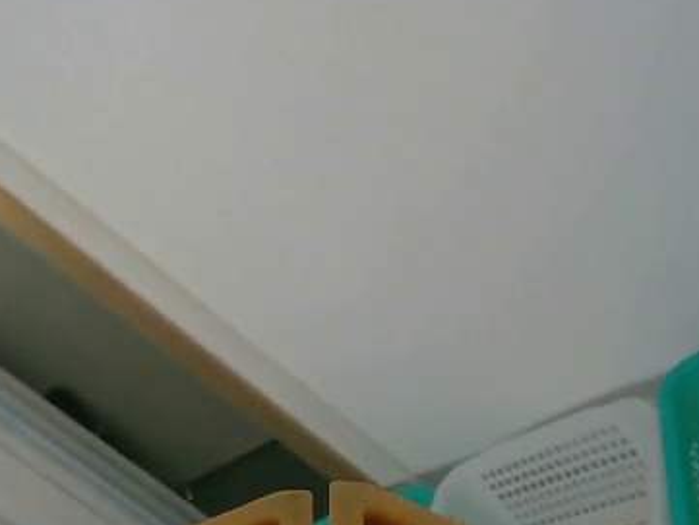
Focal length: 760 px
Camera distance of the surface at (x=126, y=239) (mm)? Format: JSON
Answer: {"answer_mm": 881}
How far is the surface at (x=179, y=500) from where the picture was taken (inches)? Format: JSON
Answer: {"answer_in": 43.0}
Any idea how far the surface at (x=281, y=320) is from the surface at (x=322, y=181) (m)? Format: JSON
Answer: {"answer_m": 0.221}
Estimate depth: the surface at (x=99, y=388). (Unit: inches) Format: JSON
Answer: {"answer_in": 146.4}
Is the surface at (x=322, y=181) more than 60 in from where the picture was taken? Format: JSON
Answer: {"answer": false}
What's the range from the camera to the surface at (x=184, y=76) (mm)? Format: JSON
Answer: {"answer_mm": 697}
